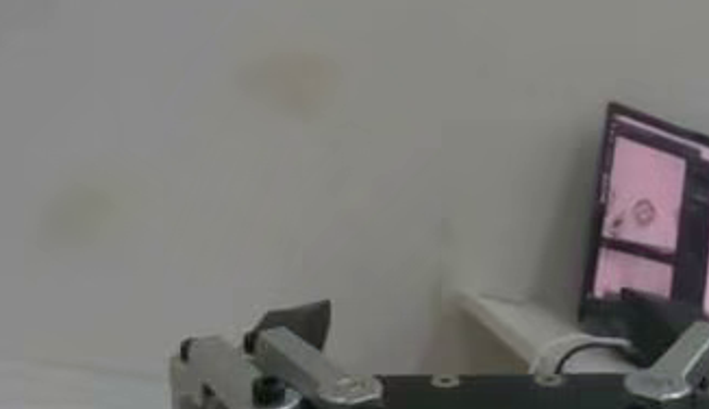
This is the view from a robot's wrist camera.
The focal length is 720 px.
[INFO] estimated depth of the point at (233,246): 76.6 centimeters.
[INFO] the point at (227,122) observed depth: 74.3 centimeters.
[INFO] the point at (92,51) compared to the point at (531,175), nearer: The point at (92,51).
[INFO] the point at (283,81) camera range: 75.1 centimeters.
[INFO] measured depth of the point at (392,316): 82.4 centimeters.
[INFO] the point at (172,303) depth: 75.9 centimeters.
